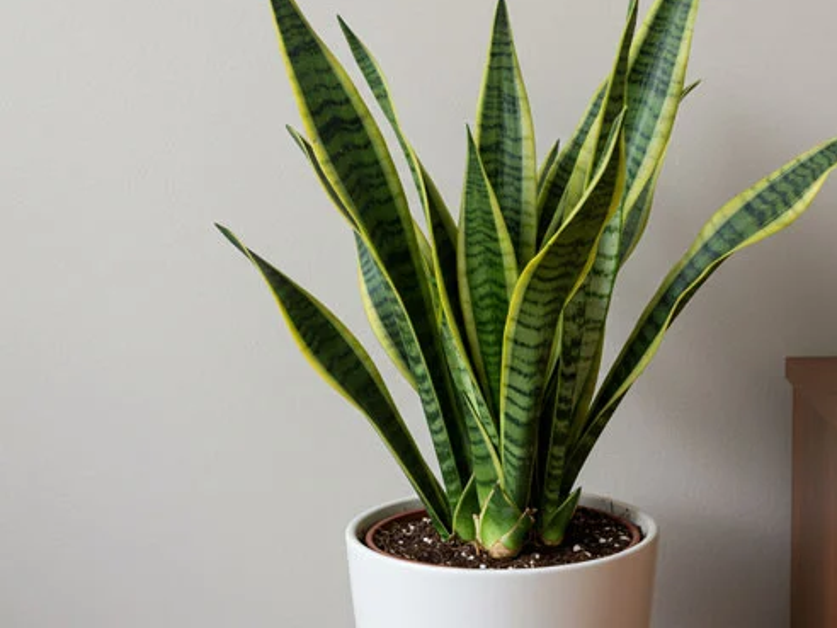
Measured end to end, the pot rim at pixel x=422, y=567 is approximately 0.7 feet.
